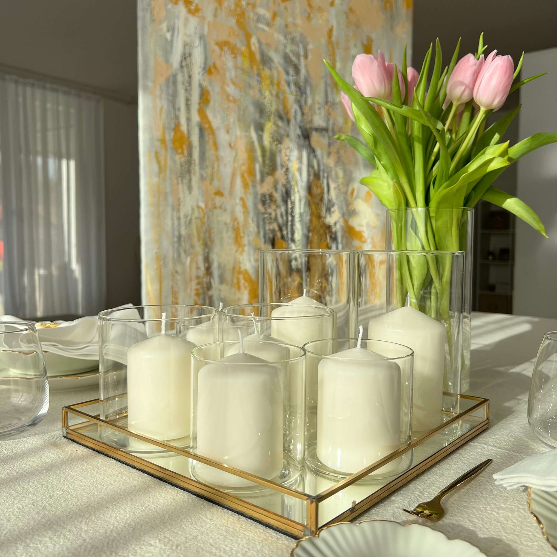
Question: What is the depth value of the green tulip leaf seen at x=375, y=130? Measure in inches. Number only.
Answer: 35.0

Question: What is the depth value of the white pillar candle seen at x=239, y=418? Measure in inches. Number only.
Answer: 26.2

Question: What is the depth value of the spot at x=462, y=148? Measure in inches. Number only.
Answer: 36.5

